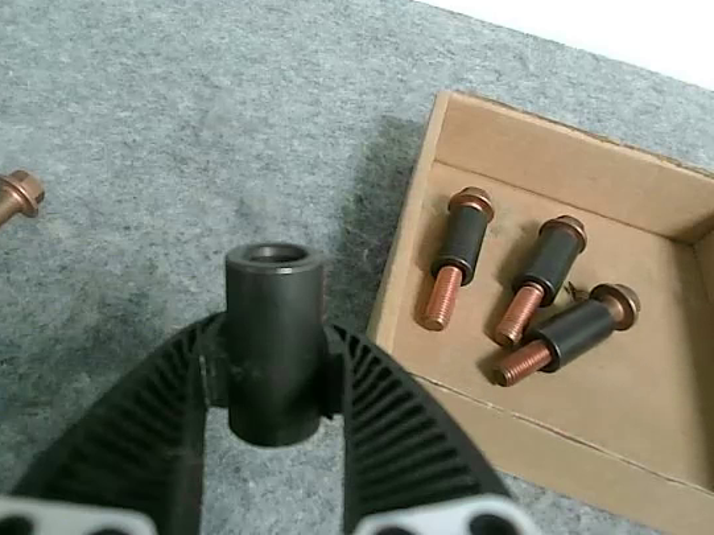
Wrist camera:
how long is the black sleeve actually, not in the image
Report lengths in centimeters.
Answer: 3.9 cm
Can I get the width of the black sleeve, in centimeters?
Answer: 2.2 cm
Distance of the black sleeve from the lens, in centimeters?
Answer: 10.7 cm
